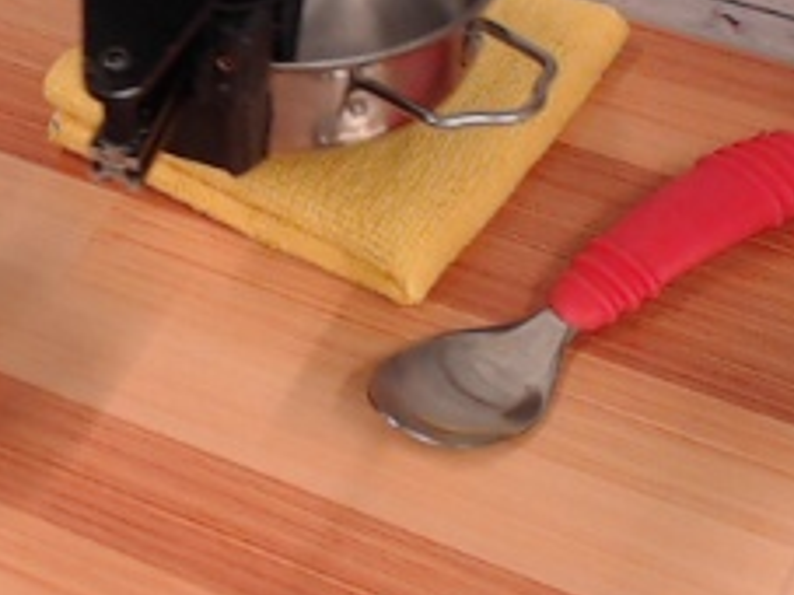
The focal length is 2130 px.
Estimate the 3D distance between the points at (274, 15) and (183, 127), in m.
0.030
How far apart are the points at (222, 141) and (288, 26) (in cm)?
2.7
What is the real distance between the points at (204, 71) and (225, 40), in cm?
1.1
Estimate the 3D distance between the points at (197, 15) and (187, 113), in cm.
5.3
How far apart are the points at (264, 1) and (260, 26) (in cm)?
2.2
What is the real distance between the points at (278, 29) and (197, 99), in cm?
2.2
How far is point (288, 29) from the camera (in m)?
0.434
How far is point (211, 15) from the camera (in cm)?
40.2
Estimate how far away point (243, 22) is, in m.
0.402
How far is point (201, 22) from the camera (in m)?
0.400
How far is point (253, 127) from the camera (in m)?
0.430
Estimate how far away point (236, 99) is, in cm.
41.2
